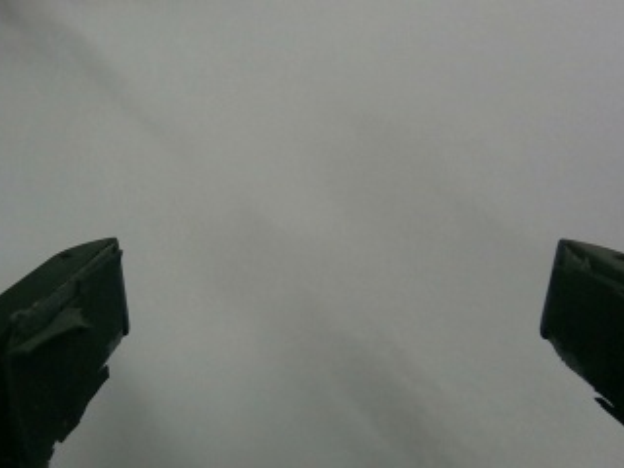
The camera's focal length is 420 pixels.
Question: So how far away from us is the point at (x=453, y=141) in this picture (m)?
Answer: 0.215 metres

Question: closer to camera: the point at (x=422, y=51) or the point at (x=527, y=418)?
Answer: The point at (x=527, y=418)

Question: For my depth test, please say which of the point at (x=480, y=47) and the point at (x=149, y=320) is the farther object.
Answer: The point at (x=480, y=47)

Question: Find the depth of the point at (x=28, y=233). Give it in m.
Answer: 0.191 metres

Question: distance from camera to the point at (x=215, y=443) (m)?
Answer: 0.154 metres

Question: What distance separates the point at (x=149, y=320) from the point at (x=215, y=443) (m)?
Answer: 0.056 metres

